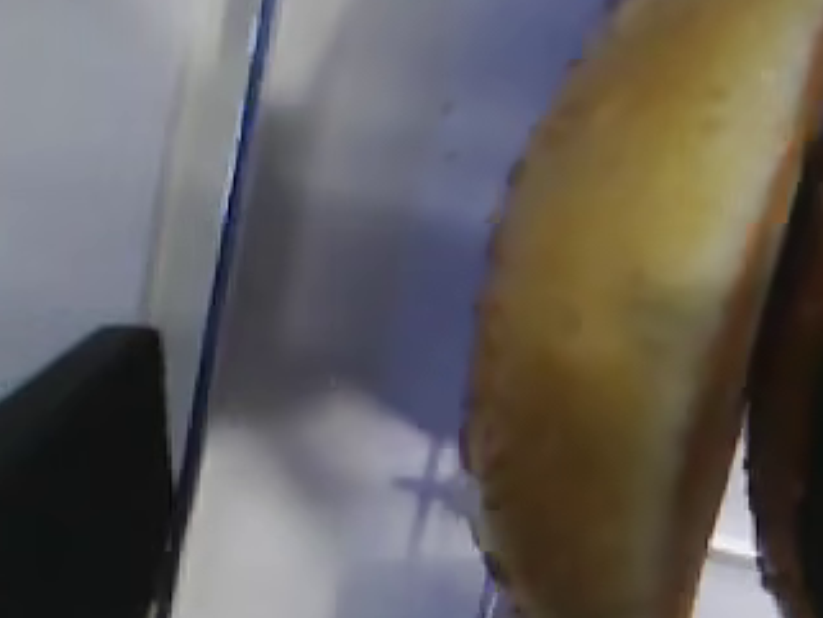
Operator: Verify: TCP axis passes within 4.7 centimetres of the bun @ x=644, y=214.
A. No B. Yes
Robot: B
